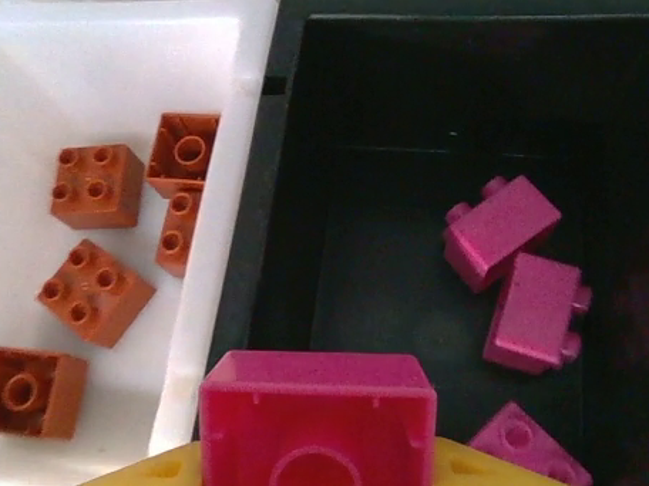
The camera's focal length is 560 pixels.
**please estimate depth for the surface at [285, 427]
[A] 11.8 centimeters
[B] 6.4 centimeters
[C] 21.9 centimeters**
[B]

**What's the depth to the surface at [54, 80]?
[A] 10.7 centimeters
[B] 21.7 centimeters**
[B]

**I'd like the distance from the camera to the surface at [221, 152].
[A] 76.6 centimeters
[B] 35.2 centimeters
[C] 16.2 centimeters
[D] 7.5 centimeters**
[C]

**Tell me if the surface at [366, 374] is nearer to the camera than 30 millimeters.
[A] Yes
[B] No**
[B]

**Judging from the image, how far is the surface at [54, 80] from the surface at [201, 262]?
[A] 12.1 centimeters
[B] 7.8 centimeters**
[A]

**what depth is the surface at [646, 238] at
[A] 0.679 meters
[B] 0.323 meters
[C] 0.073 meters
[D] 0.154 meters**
[D]

